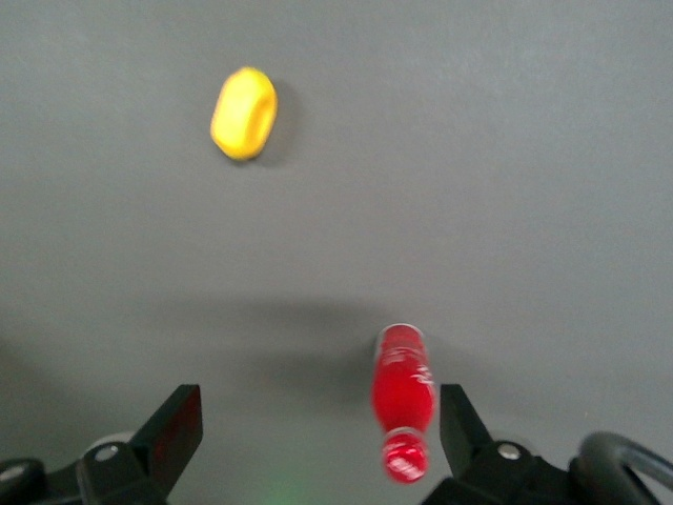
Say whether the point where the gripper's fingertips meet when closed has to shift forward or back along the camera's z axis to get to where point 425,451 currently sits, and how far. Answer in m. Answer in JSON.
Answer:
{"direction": "forward", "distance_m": 0.084}

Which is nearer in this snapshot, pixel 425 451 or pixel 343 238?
pixel 425 451

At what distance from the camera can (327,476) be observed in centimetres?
46.0

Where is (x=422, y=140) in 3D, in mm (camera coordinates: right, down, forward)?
(77, -107, 386)

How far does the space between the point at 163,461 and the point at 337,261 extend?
308 mm

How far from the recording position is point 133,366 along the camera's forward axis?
45.8 cm

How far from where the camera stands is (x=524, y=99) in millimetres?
370

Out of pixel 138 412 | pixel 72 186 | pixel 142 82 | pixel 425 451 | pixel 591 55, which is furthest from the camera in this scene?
pixel 138 412

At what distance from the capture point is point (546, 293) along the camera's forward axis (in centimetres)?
40.0

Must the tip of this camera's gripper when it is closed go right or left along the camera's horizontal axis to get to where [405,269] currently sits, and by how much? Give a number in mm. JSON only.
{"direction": "right", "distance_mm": 74}

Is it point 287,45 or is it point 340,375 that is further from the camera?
point 340,375

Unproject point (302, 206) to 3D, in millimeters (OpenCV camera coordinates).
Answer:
(-39, -47, 408)

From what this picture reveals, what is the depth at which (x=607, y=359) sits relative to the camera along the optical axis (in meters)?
0.41

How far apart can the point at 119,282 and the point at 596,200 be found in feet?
1.63

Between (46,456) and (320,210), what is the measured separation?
1.492 feet

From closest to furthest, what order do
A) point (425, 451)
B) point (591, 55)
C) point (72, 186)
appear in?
1. point (425, 451)
2. point (591, 55)
3. point (72, 186)

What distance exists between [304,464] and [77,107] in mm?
455

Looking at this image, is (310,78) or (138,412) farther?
(138,412)

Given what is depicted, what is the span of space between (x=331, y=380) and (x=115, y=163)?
1.059 ft

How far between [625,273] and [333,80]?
1.105 feet

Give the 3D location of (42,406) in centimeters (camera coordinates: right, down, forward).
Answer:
(-35.7, 18.4, 47.9)

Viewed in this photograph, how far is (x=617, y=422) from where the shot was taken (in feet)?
1.37

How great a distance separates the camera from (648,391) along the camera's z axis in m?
0.41

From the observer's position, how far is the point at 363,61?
1.240 feet

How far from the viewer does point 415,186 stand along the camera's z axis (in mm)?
394

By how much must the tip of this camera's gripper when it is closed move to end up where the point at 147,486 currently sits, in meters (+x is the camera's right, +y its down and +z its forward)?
(-0.032, -0.004, -0.069)

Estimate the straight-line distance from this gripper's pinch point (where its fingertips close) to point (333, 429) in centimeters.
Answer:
32.7
